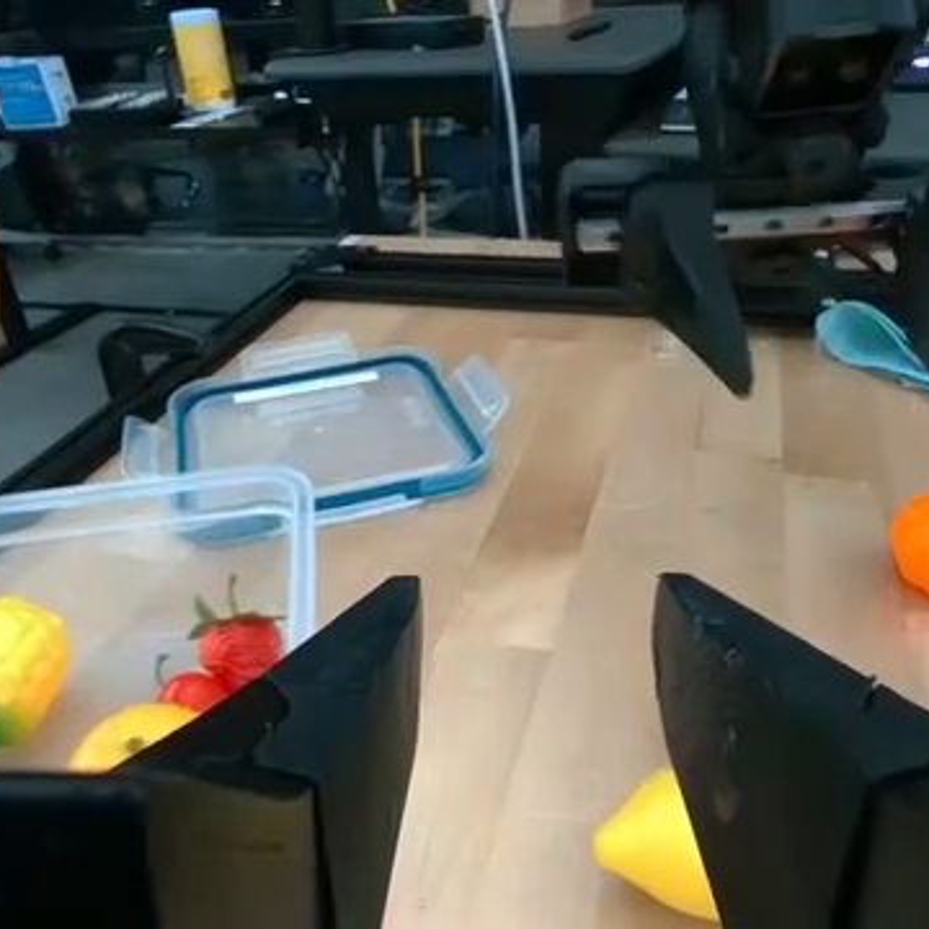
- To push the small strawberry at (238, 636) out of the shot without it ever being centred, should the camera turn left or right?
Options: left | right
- right
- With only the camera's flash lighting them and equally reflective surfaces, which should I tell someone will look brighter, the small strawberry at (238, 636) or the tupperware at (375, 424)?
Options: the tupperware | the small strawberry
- the small strawberry
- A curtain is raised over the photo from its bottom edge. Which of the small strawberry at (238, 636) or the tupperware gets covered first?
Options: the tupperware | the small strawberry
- the small strawberry
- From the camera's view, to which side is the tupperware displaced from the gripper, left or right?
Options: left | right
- left
